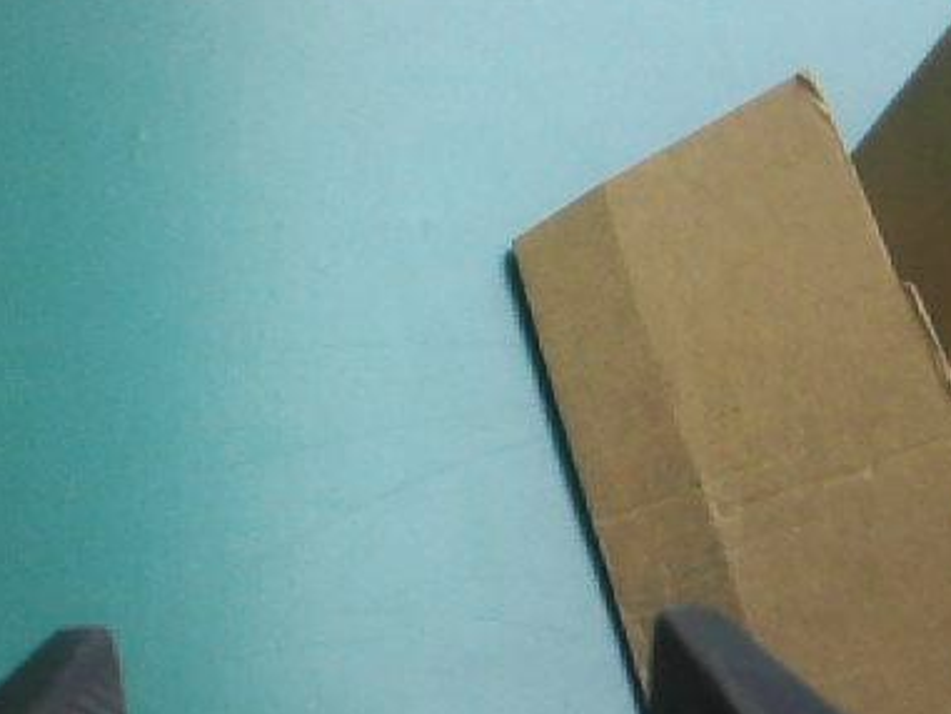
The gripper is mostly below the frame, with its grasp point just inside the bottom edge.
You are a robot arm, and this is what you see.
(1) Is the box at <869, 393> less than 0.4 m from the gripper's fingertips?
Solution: yes
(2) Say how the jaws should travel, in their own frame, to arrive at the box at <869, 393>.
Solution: 0.113 m to the right, 0.030 m down, 0.162 m forward
